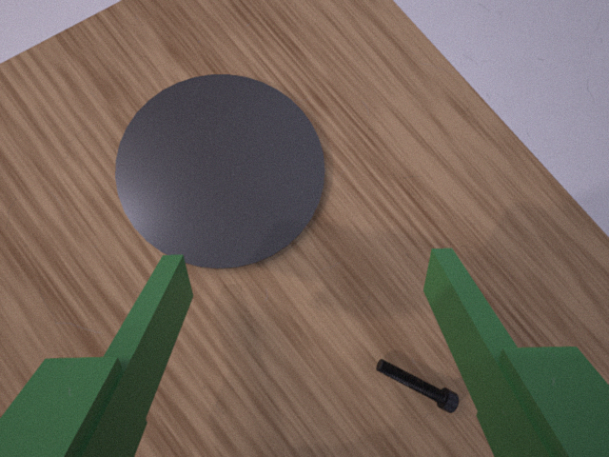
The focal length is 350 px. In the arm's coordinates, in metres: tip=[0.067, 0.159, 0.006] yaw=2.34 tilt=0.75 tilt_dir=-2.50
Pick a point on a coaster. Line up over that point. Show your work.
Coaster: pixel (220, 170)
Going straight down, the gripper lands at: (299, 277)
Offset right in the image ≈ -0.038 m
Offset up in the image ≈ 0.052 m
Image right, in the arm's axes = (cos(yaw), sin(yaw)) = (cos(2.34), sin(2.34)) = (-0.696, 0.718)
Image up, in the arm's axes = (-sin(yaw), cos(yaw)) = (-0.718, -0.696)
Move = offset right * image right + offset up * image up = -0.038 * (-0.696, 0.718) + 0.052 * (-0.718, -0.696) = (-0.011, -0.063) m
Goal = tip + move = (0.067, 0.159) + (-0.011, -0.063) = (0.056, 0.096) m
Distance to move = sqrt((-0.011)^2 + (-0.063)^2) = 0.064 m
Lined up before moving (within 0.02 m)? 0.064 >= 0.02, so no
